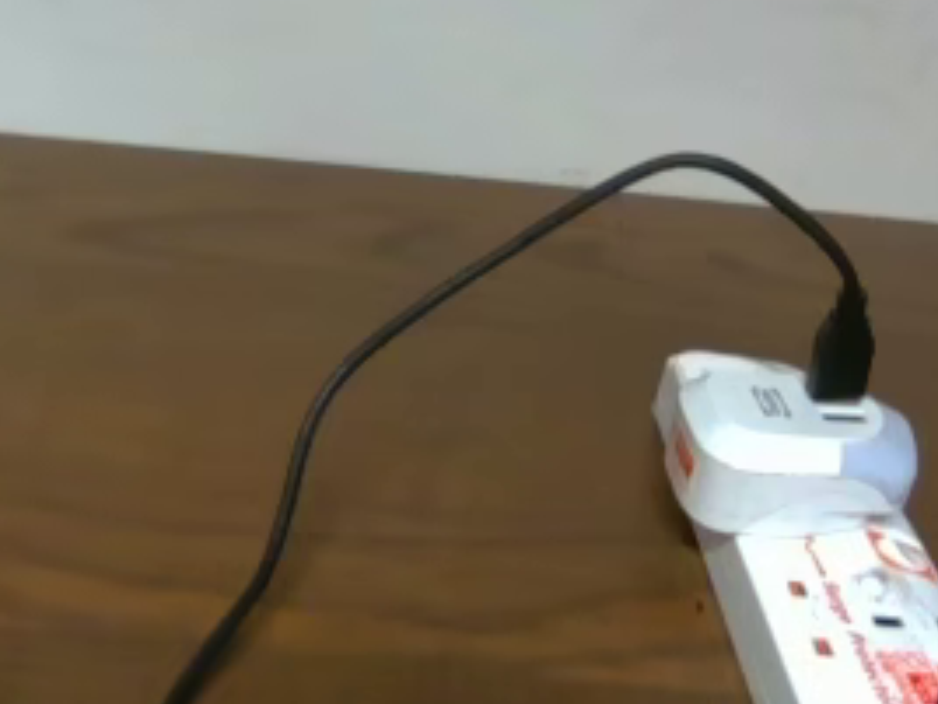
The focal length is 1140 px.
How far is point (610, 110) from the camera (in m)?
0.598
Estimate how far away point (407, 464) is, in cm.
39.6
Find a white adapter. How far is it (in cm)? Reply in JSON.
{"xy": [785, 467], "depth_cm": 33.1}
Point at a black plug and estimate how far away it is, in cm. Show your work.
Pixel: (841, 337)
Edges: (834, 400), (853, 289)
Size in pixels = √((853 − 834)² + (400 − 289)²) = 113 px
Real size ≈ 3.5 cm
Depth = focal length × real size / size in pixels = 1140 × 3.5 / 113 = 35.3 cm
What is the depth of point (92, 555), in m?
0.346
